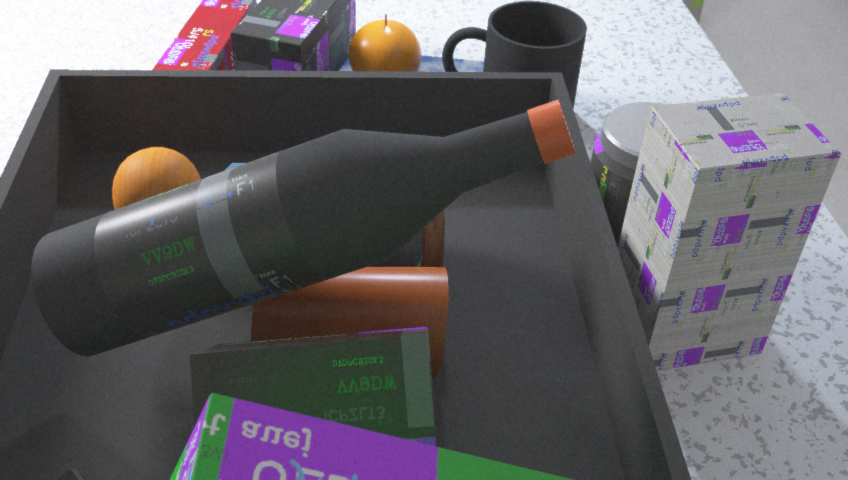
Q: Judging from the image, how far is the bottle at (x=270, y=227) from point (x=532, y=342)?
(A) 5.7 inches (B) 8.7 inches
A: (B)
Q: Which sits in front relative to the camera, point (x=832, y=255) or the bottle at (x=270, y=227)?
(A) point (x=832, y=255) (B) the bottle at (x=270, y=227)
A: (B)
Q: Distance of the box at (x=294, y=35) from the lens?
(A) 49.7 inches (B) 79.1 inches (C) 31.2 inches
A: (C)
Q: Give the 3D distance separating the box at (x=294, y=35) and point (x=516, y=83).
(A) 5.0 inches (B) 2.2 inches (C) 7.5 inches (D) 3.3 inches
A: (C)
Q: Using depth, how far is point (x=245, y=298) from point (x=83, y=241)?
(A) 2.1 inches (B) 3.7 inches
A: (B)
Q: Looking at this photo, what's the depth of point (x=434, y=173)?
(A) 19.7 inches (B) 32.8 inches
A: (A)
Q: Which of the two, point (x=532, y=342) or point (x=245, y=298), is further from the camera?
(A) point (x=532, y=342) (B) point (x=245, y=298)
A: (A)
